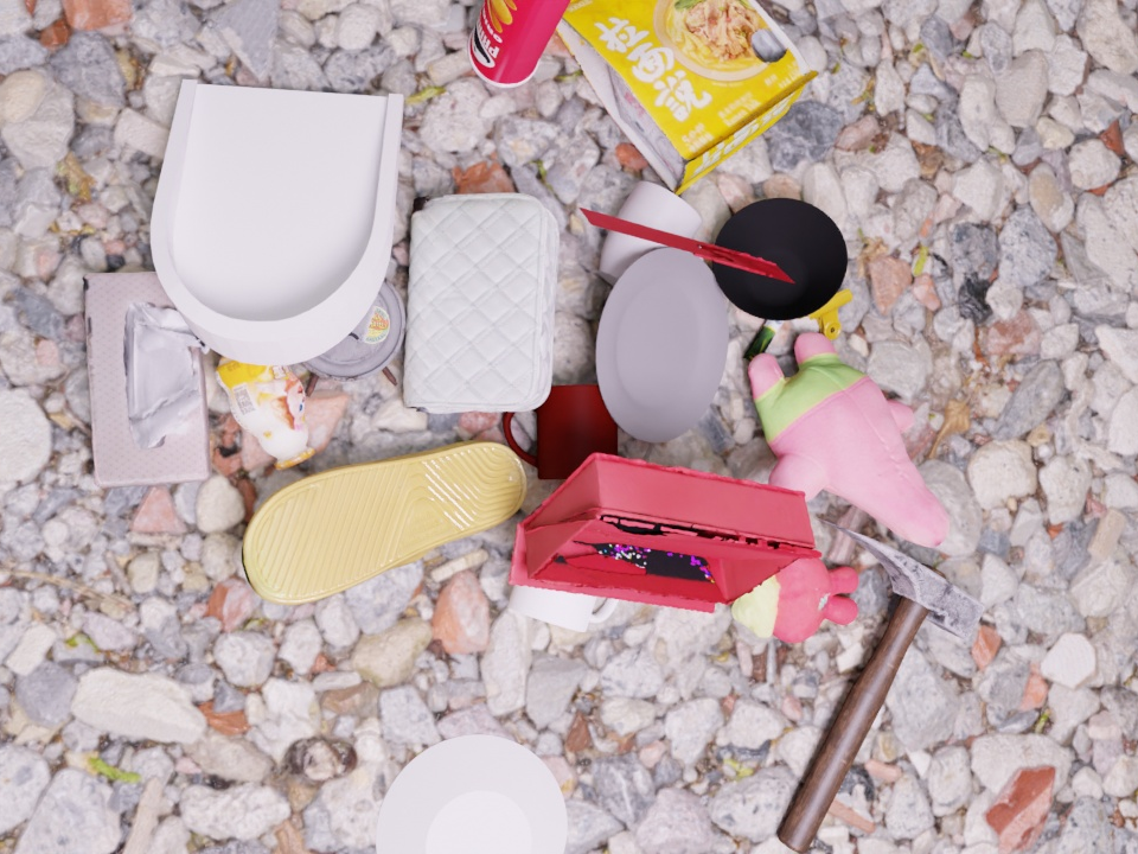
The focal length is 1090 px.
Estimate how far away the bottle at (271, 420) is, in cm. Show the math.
Opposite edges: (240, 362), (283, 469)
Physical size ≈ 9.9 cm
Size in the image = √((283 - 240)² + (469 - 362)²) = 115 px
Depth = focal length · physical size / size in the image = 1090 · 9.9 / 115 = 93.8 cm
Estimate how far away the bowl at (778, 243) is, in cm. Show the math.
Opposite edges: (710, 264), (847, 264)
Physical size ≈ 13.1 cm
Size in the image = 847 - 710 = 137 px
Depth = focal length · physical size / size in the image = 1090 · 13.1 / 137 = 104.2 cm
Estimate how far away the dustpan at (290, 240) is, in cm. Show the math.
Opposite edges: (276, 88), (276, 364)
Physical size ≈ 22.9 cm
Size in the image = 364 - 88 = 276 px
Depth = focal length · physical size / size in the image = 1090 · 22.9 / 276 = 90.4 cm
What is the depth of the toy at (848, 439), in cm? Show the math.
Opposite edges: (747, 367), (947, 535)
Physical size ≈ 24.2 cm
Size in the image = √((947 - 747)² + (535 - 367)²) = 261 px
Depth = focal length · physical size / size in the image = 1090 · 24.2 / 261 = 101.1 cm
